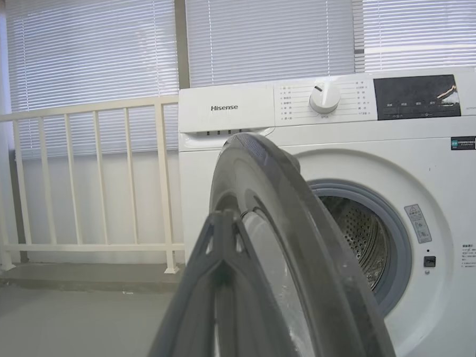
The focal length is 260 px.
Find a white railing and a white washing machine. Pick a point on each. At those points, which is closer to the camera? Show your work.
White railing: pixel (168, 247), depth ≈ 130.0 cm
White washing machine: pixel (382, 131), depth ≈ 48.4 cm
Comparison: 48.4 < 130.0
Closer to the camera: white washing machine
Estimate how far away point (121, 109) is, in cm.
124.9
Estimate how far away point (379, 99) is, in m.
0.49
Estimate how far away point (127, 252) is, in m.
1.42
